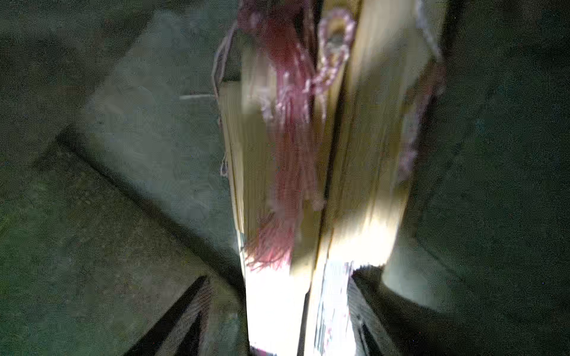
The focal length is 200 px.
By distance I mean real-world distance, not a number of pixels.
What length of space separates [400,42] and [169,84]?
3.30 inches

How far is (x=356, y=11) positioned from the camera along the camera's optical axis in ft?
0.167

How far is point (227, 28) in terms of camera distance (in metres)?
0.069

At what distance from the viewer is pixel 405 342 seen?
6.0 centimetres

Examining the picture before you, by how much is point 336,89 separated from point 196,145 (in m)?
0.072

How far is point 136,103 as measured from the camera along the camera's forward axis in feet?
0.305

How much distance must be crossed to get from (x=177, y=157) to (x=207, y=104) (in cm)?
3.8

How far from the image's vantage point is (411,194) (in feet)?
0.225

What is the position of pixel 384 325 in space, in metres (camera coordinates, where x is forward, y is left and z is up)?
(0.066, -0.035, -0.046)

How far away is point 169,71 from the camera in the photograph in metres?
0.080

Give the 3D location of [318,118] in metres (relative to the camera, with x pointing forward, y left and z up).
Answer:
(0.063, -0.012, 0.017)

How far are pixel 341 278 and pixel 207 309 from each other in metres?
0.065

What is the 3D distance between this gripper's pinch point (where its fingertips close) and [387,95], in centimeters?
8.7

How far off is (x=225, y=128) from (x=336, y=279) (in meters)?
0.080

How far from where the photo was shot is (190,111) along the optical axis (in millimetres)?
90

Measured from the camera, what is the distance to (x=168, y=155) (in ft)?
0.357

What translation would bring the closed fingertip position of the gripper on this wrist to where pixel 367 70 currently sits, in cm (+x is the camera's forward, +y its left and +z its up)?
(-4.0, -2.4, 7.8)

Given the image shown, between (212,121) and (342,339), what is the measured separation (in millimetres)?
133

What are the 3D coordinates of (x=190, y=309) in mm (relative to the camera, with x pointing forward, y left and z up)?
(74, 34, -47)

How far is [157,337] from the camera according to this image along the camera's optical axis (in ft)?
0.199
